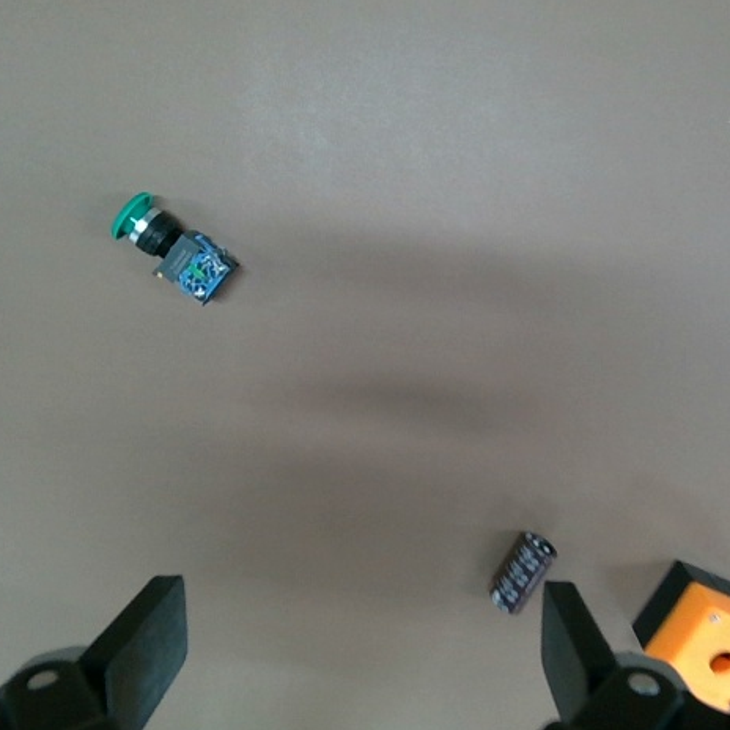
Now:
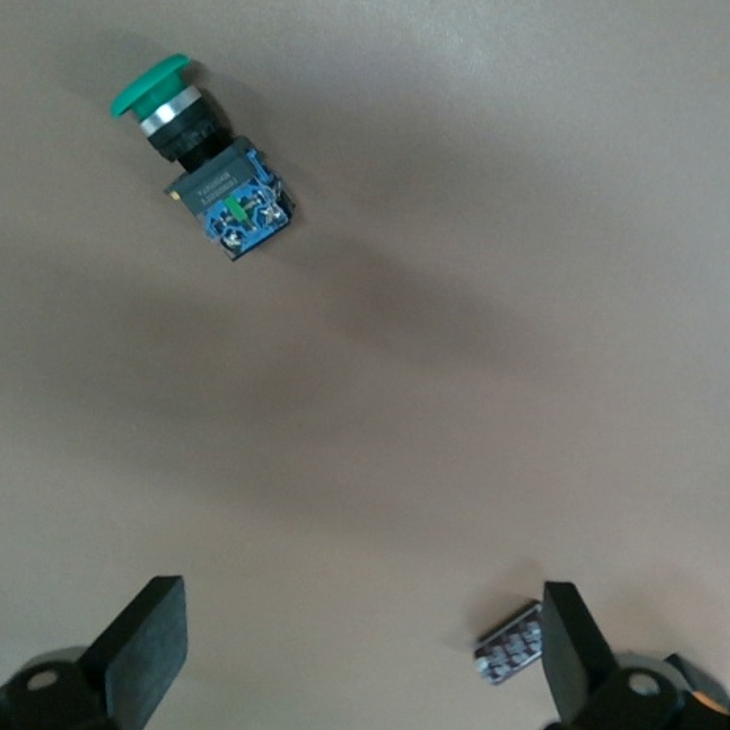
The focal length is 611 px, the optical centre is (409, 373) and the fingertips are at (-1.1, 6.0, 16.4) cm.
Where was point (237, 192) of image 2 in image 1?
[194, 260]
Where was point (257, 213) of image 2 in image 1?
[209, 270]
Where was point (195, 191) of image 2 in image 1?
[169, 267]
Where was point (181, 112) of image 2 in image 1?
[149, 222]
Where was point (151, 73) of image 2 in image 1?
[127, 206]
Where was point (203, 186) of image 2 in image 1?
[173, 262]
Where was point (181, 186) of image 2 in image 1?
[161, 267]
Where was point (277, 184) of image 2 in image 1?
[220, 251]
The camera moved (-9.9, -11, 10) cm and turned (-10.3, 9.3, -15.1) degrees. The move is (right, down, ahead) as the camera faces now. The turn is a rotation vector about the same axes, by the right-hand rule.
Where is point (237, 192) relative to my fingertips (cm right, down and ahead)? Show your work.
Same point in image 1: (194, 260)
Lens distortion: small
Corrected for the turn = (194, 260) rotated by (10.3, -9.3, 15.1) degrees = (117, 54)
Disparity in y = 54 − 192 = -138 px
Pixels from centre = 54 − 373 = -319 px
Depth = (focal length × move down − pixels from centre × move ahead) / disparity = (611 × (-11) − (-319) × 10) / (-138) = (-6721 − (-3190)) / (-138) = -3531 / (-138) = 25.6 cm
Right of the camera = (x − centre x) × depth / focal length = (237 − 409) × 25.6 / 611 = -7.2 cm
Down from the camera = (y − centre y) × depth / focal length = (192 − 373) × 25.6 / 611 = -7.6 cm
Offset = (right, down, depth) − fingertips = (-7.2, -7.6, 25.6) − (-1.1, 6.0, 16.4) = (-6.1, -13.6, 9.2) cm
Would the fingertips close on that exact spot? no
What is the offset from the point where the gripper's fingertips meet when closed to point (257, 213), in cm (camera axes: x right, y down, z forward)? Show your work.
Same point in image 1: (209, 270)
Lens distortion: small
Corrected for the turn = (209, 270) rotated by (10.3, -9.3, 15.1) degrees = (132, 71)
Disparity in y = 71 − 213 = -142 px
Pixels from centre = 71 − 373 = -302 px
Depth = (focal length × move down − pixels from centre × move ahead) / disparity = (611 × (-11) − (-302) × 10) / (-142) = (-6721 − (-3020)) / (-142) = -3701 / (-142) = 26.1 cm
Right of the camera = (x − centre x) × depth / focal length = (257 − 409) × 26.1 / 611 = -6.5 cm
Down from the camera = (y − centre y) × depth / focal length = (213 − 373) × 26.1 / 611 = -6.8 cm
Offset = (right, down, depth) − fingertips = (-6.5, -6.8, 26.1) − (-1.1, 6.0, 16.4) = (-5.4, -12.8, 9.7) cm
Would the fingertips close on that exact spot? no
